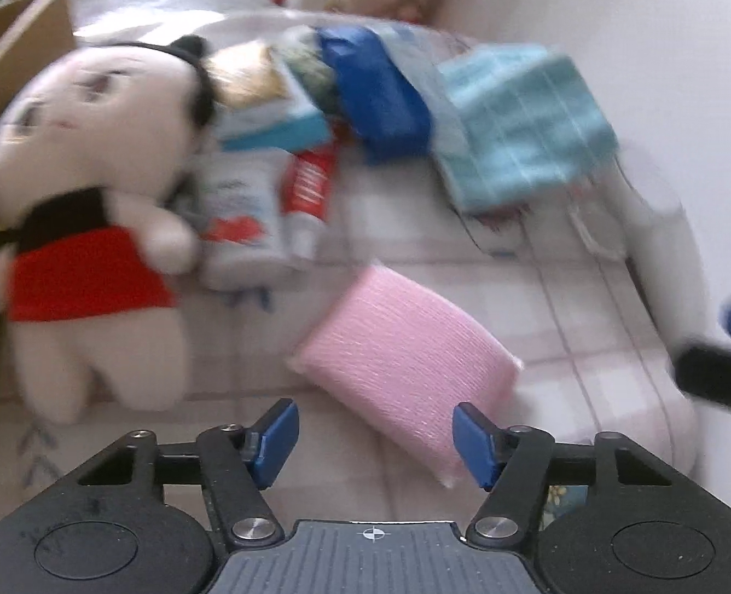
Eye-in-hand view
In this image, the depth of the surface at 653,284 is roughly 31.9 cm.
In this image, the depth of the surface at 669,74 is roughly 26.6 cm.
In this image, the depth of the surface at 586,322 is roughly 28.2 cm.
